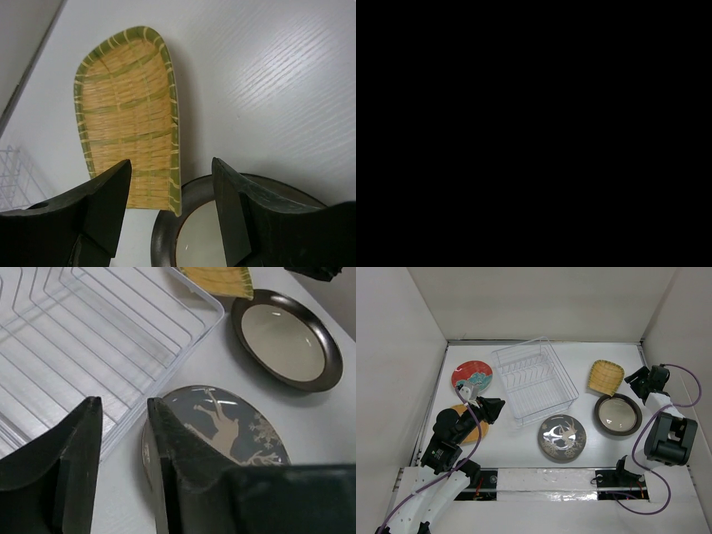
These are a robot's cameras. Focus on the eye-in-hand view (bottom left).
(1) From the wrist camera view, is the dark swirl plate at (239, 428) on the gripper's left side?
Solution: No
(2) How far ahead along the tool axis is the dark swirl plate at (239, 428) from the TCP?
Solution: Approximately 0.169m
